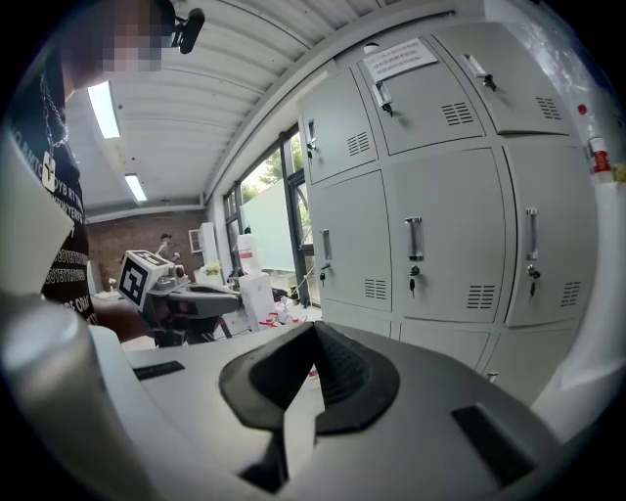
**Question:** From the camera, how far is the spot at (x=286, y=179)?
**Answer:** Around 166 centimeters.

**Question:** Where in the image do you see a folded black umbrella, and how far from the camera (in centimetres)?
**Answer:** This image doesn't seem to have a folded black umbrella in it.

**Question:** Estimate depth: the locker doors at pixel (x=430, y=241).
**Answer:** Somewhere near 31 centimeters.

